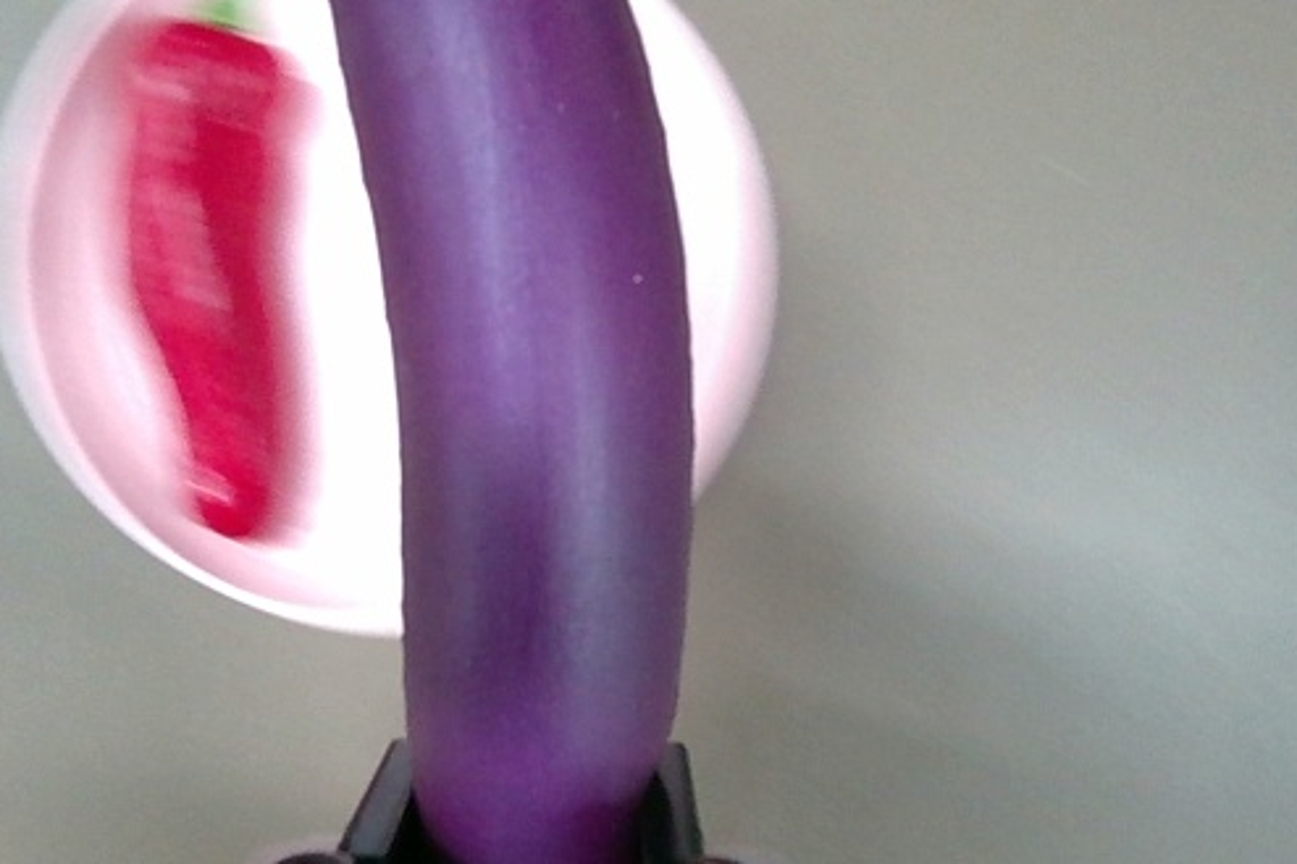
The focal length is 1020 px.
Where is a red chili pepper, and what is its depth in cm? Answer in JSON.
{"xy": [213, 95], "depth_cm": 25.4}
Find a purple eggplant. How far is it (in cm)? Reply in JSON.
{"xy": [513, 143], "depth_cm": 10.3}
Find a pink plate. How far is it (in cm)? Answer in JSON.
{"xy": [74, 340], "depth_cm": 27.3}
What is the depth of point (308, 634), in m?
0.30
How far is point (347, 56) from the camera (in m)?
0.11
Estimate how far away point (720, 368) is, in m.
0.28
